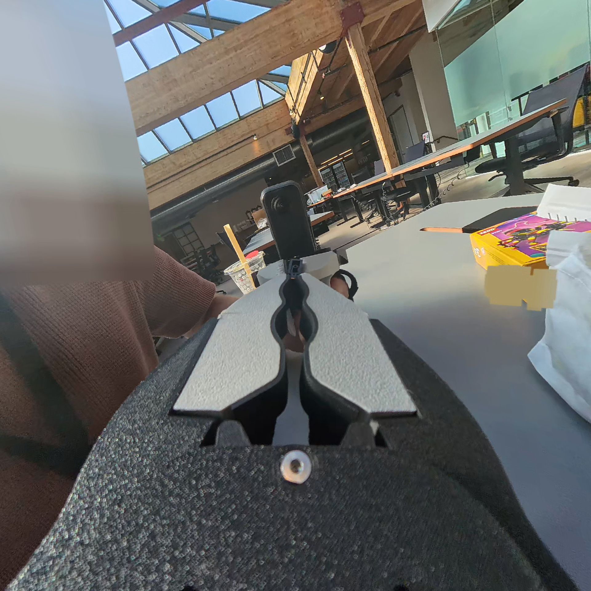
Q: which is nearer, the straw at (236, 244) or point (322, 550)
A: point (322, 550)
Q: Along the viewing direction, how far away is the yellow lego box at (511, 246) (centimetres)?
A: 26.7
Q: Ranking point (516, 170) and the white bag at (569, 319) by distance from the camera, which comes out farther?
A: point (516, 170)
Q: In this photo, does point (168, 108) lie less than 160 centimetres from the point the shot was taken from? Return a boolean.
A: false
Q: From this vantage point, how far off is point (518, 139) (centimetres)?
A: 238.1
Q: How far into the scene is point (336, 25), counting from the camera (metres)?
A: 3.655
